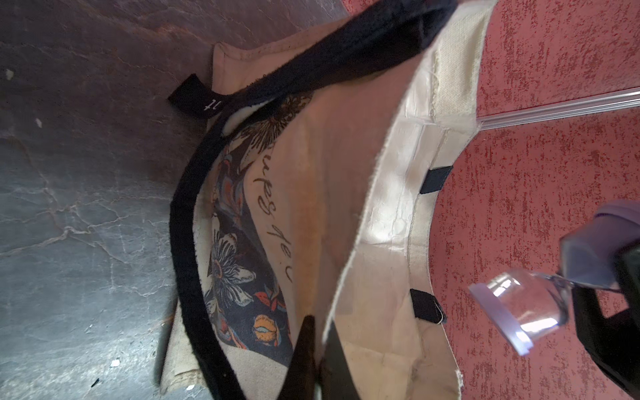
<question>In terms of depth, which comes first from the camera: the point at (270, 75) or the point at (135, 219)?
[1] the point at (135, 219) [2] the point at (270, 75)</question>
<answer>[2] the point at (270, 75)</answer>
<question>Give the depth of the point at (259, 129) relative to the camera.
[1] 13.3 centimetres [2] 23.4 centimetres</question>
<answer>[1] 13.3 centimetres</answer>
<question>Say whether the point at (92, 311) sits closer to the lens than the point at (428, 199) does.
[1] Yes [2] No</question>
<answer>[1] Yes</answer>
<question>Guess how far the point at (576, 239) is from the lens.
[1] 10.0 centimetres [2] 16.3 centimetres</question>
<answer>[2] 16.3 centimetres</answer>
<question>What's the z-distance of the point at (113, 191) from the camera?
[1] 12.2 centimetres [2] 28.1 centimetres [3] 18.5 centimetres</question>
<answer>[3] 18.5 centimetres</answer>
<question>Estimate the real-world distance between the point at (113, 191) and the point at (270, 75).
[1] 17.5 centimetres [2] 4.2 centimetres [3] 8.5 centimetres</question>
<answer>[1] 17.5 centimetres</answer>
